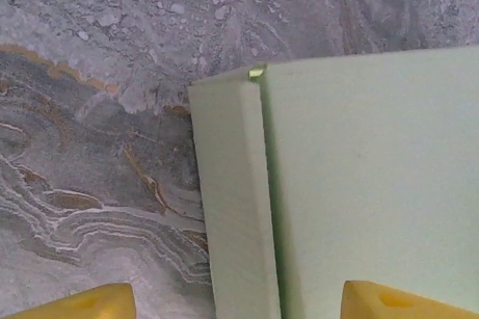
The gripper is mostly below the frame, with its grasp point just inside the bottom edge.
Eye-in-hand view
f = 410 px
the box near (x=399, y=170) horizontal side vs hand: right
end effector approach offset of the box near (x=399, y=170) (inches): 1.7
